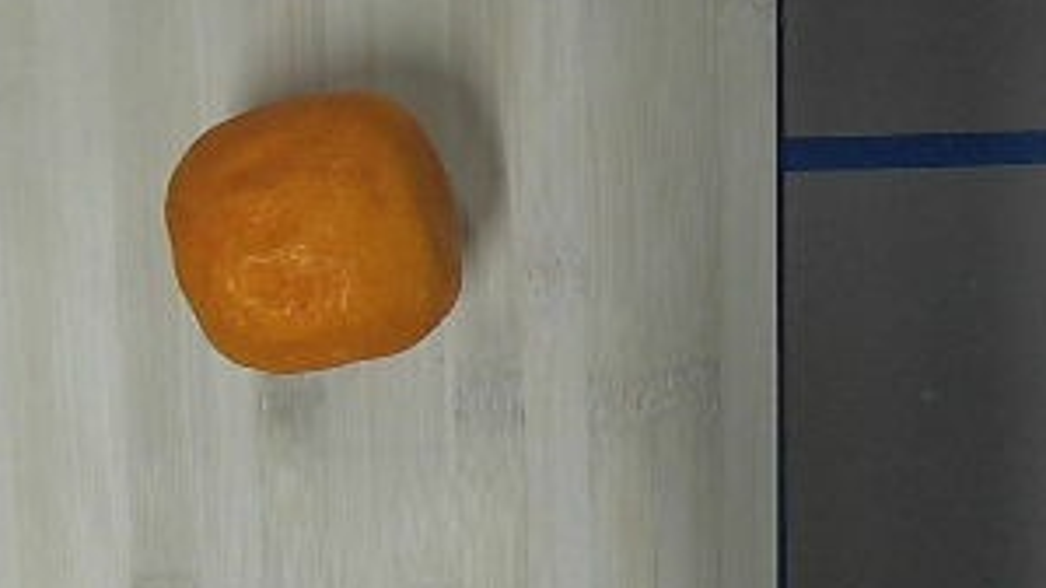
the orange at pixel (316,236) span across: 74 mm.
